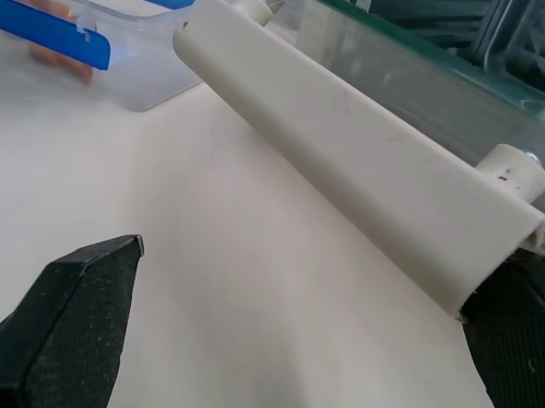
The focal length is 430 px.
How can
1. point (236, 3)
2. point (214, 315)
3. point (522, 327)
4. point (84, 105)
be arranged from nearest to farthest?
point (522, 327)
point (236, 3)
point (214, 315)
point (84, 105)

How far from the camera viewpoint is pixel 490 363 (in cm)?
7.7

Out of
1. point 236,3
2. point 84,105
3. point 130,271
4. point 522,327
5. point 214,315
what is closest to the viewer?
point 522,327

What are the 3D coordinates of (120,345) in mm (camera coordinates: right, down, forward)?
(-31, 28, 85)

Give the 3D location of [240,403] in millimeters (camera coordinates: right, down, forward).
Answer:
(-11, 72, 152)

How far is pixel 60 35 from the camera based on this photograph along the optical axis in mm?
257

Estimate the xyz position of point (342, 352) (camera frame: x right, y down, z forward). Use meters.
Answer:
(0.028, 0.061, 0.173)

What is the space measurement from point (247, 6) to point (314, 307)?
0.405 ft

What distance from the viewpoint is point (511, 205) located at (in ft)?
0.251

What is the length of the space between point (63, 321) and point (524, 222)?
77 mm

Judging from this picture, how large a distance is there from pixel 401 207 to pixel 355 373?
0.104m

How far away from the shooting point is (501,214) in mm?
76

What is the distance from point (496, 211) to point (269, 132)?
0.187ft

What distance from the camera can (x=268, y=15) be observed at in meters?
0.141

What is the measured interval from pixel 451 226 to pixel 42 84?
32.7 centimetres

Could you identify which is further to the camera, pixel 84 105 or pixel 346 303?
pixel 84 105

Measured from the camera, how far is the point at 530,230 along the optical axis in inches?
2.90

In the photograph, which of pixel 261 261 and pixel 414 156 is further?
pixel 261 261

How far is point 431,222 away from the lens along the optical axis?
0.081m

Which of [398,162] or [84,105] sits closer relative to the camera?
[398,162]

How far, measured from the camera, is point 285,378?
6.34 inches

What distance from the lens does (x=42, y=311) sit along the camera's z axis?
63mm

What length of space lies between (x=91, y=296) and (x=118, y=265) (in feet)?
0.043
